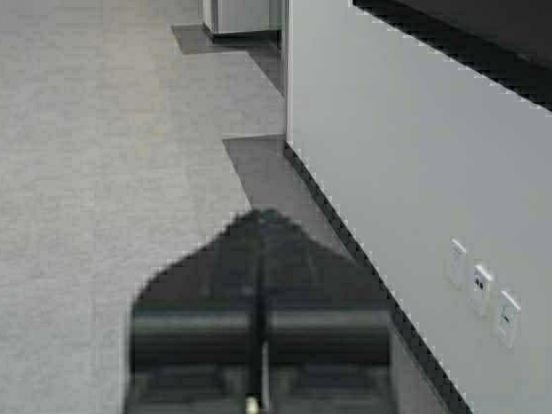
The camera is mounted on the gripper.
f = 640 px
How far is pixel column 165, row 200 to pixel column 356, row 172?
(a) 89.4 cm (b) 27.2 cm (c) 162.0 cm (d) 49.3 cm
a

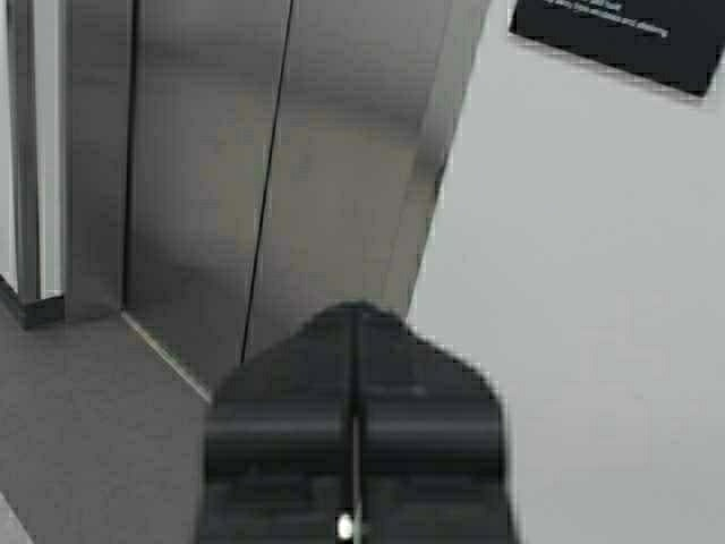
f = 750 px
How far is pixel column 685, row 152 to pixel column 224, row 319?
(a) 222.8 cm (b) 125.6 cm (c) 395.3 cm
b

